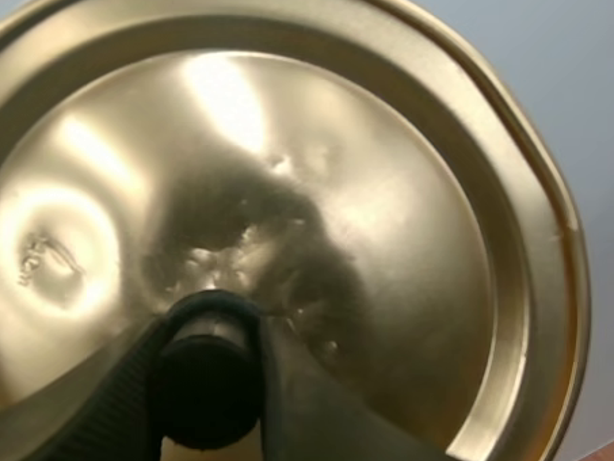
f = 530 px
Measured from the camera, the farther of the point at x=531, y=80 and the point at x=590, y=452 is the point at x=590, y=452.
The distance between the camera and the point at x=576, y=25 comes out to 15.1 inches.
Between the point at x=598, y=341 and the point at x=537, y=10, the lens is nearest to the point at x=537, y=10.
